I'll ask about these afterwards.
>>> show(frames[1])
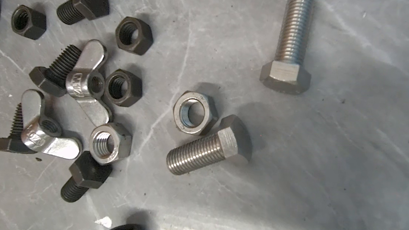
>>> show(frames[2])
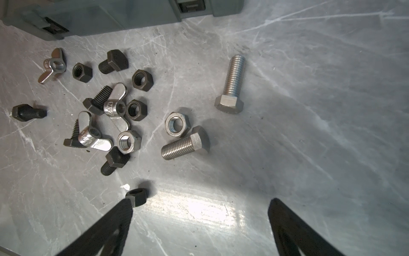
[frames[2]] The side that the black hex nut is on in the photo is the left.
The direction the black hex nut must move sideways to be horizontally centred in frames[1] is right.
